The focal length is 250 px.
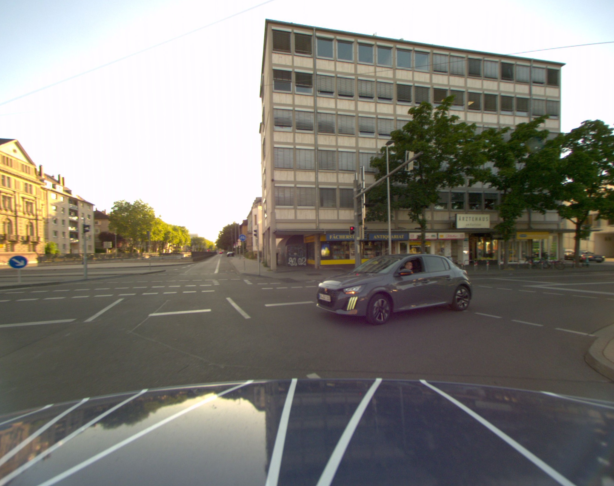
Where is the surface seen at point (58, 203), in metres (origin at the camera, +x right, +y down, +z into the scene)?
(-56.56, -8.91, 54.35)

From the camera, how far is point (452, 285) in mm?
5947

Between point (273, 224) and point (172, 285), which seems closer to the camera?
point (172, 285)

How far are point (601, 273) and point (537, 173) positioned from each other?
383 inches

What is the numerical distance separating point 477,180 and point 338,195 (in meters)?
9.31

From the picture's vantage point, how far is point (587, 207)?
18.7m

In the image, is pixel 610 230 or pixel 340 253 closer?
pixel 340 253

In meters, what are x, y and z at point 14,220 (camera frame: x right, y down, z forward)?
(-50.46, -3.90, 40.56)

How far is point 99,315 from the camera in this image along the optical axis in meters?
6.38

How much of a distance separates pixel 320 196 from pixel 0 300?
18423 mm

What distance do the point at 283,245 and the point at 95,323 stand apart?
67.9 ft

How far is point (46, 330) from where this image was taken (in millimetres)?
5114

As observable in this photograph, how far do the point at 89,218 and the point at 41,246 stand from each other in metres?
23.7

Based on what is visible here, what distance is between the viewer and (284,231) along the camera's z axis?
58.7ft

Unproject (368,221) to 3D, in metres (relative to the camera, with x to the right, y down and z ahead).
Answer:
(4.47, -1.60, 18.87)

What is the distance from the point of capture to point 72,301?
822 cm

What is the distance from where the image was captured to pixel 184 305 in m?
7.81

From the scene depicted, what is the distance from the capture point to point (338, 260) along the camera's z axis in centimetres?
2146

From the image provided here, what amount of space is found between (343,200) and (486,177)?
9476mm

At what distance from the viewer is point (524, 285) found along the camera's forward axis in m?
12.7

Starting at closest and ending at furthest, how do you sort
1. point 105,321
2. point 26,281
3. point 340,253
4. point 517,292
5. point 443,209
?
1. point 105,321
2. point 517,292
3. point 26,281
4. point 340,253
5. point 443,209

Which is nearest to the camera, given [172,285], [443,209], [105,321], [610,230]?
[105,321]
